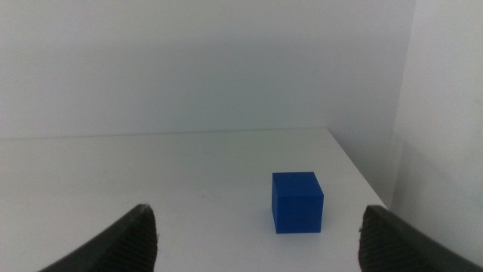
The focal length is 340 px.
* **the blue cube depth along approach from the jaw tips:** 8.6 inches
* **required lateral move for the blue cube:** right
